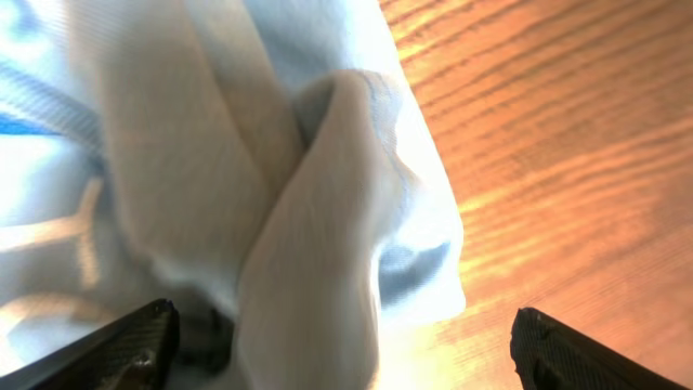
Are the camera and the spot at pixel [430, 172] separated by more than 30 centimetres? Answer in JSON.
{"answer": false}
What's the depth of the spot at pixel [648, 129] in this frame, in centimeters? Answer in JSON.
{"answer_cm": 19.2}
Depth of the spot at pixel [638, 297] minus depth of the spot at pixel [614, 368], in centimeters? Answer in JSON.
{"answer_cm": 17.5}
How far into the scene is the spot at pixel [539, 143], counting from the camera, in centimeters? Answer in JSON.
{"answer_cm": 17.9}
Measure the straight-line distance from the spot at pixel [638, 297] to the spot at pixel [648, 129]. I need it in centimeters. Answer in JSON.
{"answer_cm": 12.0}
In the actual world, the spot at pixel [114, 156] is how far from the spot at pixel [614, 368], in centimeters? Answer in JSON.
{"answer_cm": 12.1}
